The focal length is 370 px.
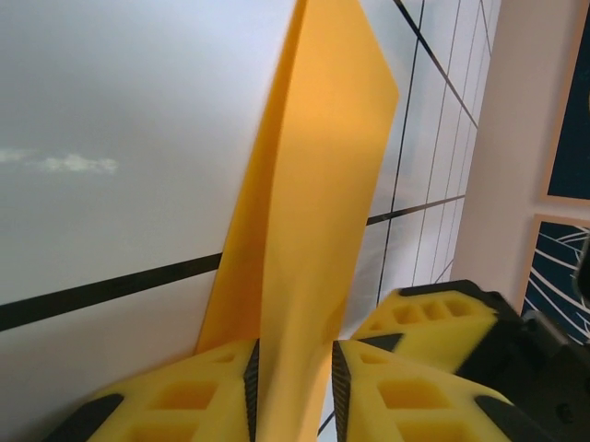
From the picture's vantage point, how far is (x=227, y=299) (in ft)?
0.310

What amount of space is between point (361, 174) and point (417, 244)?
157 millimetres

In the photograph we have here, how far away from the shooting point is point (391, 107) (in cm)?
17.8

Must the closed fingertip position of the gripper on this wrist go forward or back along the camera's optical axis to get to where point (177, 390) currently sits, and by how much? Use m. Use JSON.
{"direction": "back", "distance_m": 0.022}

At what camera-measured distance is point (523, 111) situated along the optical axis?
0.563 meters

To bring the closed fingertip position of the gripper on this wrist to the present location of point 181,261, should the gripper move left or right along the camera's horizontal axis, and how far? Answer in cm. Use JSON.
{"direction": "left", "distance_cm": 2.6}

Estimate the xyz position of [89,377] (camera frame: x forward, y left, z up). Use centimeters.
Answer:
(6.4, 3.6, -2.8)

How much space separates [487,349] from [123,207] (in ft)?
0.507

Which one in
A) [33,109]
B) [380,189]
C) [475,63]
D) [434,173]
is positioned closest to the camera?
[33,109]

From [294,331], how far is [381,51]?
0.394ft

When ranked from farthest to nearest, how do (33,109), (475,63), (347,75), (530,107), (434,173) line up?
1. (530,107)
2. (475,63)
3. (434,173)
4. (347,75)
5. (33,109)

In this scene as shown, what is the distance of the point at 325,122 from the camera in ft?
0.400

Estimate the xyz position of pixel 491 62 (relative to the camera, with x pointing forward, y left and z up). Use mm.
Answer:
(576, -317, 257)

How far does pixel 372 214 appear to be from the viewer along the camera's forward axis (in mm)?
185

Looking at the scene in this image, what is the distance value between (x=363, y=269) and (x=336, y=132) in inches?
3.28

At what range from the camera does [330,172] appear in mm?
132

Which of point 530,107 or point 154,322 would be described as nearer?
point 154,322

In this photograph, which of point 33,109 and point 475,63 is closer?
point 33,109

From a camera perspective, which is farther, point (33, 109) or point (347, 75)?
point (347, 75)

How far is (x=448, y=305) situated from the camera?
0.157 m

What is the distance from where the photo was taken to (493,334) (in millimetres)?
150

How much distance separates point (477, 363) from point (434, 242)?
228 millimetres

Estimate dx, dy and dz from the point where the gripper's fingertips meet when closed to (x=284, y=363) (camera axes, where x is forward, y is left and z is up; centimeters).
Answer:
(3.0, 0.4, -1.4)

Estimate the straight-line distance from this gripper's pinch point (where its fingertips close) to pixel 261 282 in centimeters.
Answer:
2.3

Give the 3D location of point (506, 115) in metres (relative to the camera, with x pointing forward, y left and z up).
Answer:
(0.573, -0.338, 0.171)

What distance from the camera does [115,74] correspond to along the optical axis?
0.059m

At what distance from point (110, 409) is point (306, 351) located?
0.289ft
